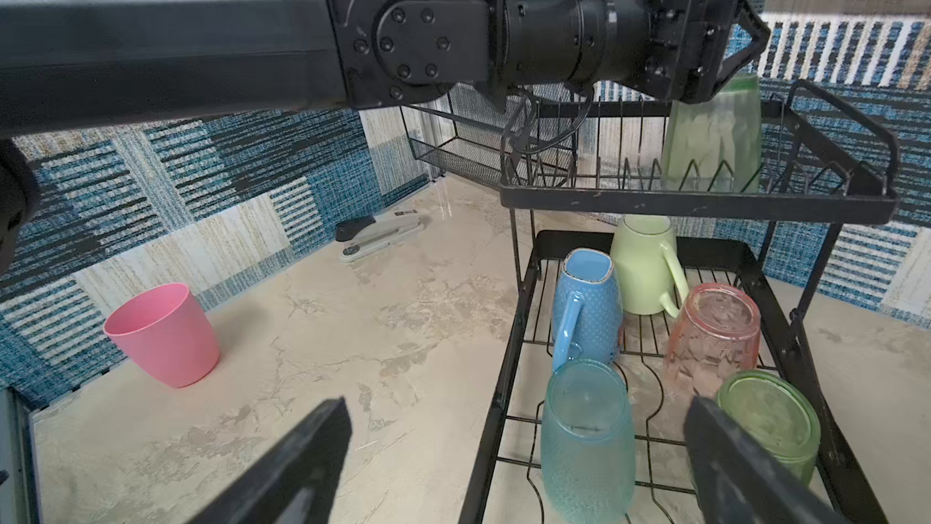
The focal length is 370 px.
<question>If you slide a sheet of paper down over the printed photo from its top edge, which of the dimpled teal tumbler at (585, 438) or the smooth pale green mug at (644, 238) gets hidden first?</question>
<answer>The smooth pale green mug</answer>
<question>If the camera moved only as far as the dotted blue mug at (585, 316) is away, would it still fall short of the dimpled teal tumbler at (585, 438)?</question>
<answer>No</answer>
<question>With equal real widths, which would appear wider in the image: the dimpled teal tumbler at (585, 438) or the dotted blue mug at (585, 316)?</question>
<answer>The dimpled teal tumbler</answer>
